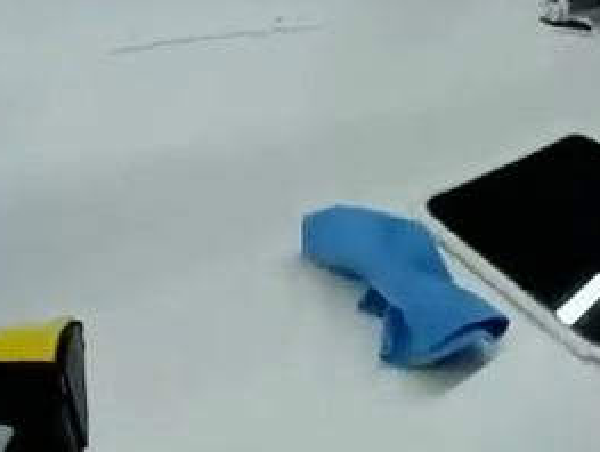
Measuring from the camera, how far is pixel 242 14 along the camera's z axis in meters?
0.652

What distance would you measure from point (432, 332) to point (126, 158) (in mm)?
259

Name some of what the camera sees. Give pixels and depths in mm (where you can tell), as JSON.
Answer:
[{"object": "mirror", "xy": [571, 238]}, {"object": "blue cleaning cloth", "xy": [398, 279], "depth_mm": 248}, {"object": "white table", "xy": [62, 167], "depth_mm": 344}]

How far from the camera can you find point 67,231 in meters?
0.293

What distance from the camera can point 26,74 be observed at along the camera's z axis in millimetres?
466

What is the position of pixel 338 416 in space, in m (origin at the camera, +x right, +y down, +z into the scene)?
(0.016, 0.090, 0.213)

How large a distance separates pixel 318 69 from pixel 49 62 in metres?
0.318

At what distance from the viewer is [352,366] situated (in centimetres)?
23.5

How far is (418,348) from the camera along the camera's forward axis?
22.9 cm

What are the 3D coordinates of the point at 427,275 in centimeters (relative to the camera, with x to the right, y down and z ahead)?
(6.8, 2.8, 25.4)

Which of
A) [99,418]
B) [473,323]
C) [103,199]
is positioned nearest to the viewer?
[99,418]

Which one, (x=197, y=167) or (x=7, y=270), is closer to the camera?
(x=7, y=270)

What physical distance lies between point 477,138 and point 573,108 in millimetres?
172

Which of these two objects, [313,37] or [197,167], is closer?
[197,167]

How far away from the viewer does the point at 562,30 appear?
746mm

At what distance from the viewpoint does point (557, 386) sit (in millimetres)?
219

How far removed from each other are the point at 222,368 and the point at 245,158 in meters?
0.181

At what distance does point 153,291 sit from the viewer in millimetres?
265
